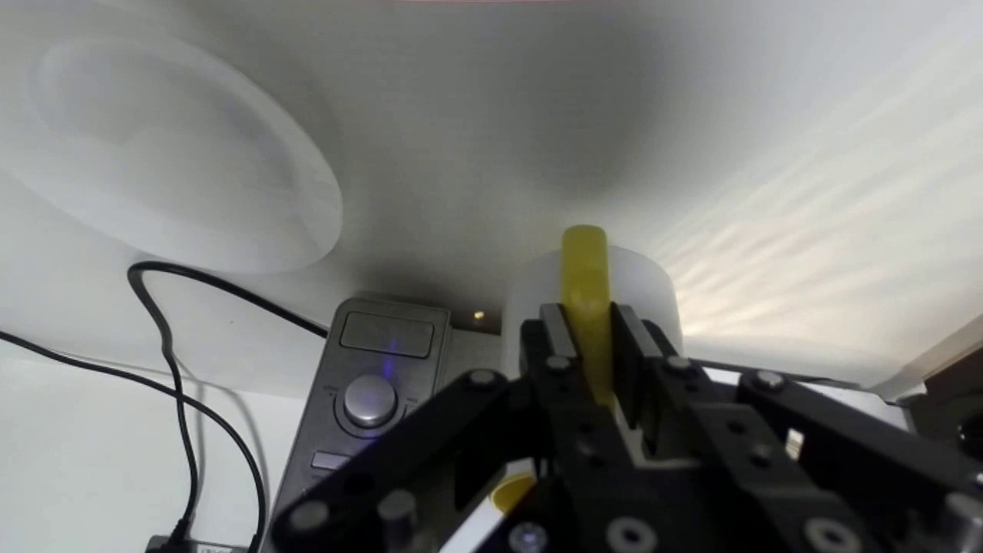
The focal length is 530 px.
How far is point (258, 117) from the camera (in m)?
0.24
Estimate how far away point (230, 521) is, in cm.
55.2
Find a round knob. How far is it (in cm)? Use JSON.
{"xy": [370, 394], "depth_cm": 31.7}
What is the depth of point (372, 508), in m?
0.08
